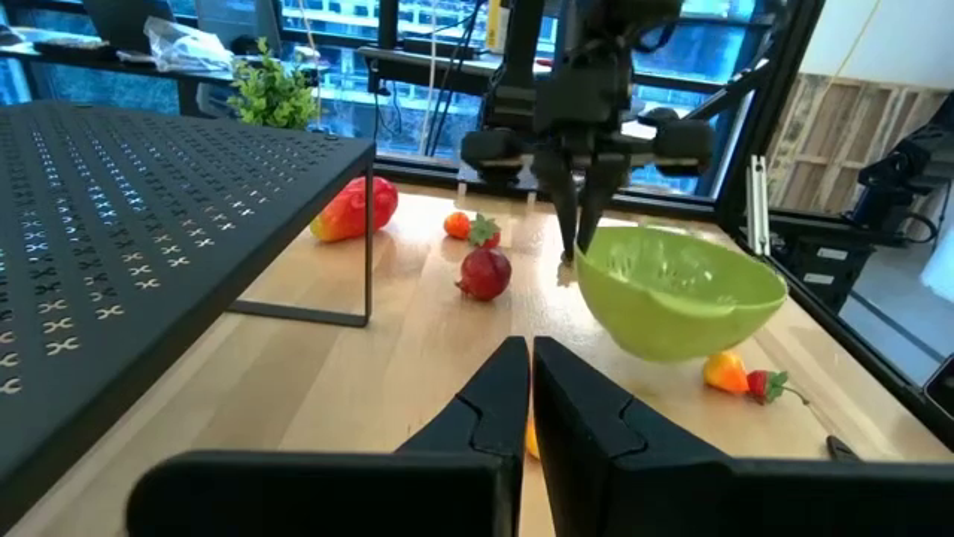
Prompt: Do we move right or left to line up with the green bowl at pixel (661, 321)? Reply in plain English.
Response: Easy: right.

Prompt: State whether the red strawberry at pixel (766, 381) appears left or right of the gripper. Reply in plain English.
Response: For the red strawberry at pixel (766, 381), it's right.

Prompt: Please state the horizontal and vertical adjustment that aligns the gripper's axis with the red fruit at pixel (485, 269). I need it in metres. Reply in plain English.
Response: Move the gripper 0.008m left and 0.094m down.

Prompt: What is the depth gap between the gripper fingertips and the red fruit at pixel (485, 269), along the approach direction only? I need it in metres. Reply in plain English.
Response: 0.327m in the pointing direction.

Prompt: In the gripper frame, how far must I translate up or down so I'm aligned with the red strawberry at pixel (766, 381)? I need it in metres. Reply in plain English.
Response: You need 0.150m down.

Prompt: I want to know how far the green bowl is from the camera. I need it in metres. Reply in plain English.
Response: Approximately 0.313m.

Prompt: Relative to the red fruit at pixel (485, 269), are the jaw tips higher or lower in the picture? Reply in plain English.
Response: The jaw tips are lower in the picture.

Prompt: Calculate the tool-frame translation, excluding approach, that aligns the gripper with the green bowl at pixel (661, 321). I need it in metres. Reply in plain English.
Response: You'd move 0.106m right and 0.081m down.

